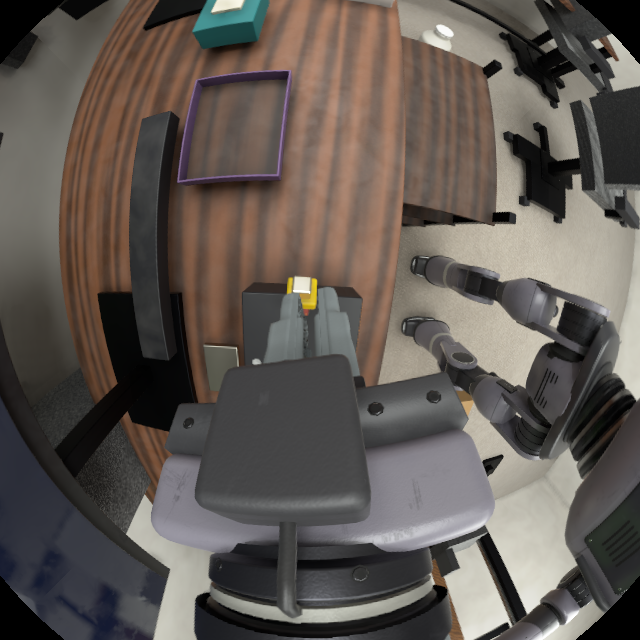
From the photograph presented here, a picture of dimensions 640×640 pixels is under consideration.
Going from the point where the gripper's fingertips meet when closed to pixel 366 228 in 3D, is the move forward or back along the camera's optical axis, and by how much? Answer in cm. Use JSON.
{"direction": "forward", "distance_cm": 15.3}

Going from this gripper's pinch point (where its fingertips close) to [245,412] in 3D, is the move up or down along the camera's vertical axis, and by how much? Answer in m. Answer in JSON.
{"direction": "down", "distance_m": 0.026}

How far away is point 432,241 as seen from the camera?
1.035 metres

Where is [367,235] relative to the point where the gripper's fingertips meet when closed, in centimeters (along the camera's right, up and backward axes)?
(6.9, 10.6, -15.7)

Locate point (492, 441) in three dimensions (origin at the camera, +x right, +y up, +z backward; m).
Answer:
(1.465, -1.032, -1.558)

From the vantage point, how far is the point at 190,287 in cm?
32.4

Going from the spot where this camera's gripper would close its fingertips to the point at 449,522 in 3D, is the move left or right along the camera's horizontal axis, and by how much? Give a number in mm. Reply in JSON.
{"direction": "right", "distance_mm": 33}

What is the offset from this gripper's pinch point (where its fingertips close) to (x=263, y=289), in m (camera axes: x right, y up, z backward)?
(-0.058, 0.026, -0.109)

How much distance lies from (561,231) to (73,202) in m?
2.257

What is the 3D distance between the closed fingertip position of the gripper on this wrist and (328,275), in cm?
18.1

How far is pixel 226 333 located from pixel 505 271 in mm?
1427

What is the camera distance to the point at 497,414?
51.0 cm

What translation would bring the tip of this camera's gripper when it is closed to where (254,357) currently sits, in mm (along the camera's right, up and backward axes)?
(-71, -51, -118)

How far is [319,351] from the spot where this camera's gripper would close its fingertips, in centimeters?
5.7

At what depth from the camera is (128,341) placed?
0.329 meters

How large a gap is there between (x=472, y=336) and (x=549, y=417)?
0.963 metres

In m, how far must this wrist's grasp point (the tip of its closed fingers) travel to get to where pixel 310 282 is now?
0.035

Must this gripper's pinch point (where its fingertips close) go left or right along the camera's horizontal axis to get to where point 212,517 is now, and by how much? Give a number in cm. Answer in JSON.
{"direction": "left", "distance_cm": 2.2}

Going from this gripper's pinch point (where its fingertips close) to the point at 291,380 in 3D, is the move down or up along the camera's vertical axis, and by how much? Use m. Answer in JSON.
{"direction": "down", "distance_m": 0.020}

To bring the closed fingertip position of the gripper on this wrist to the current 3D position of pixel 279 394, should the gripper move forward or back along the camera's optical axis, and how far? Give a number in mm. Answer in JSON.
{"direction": "back", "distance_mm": 109}
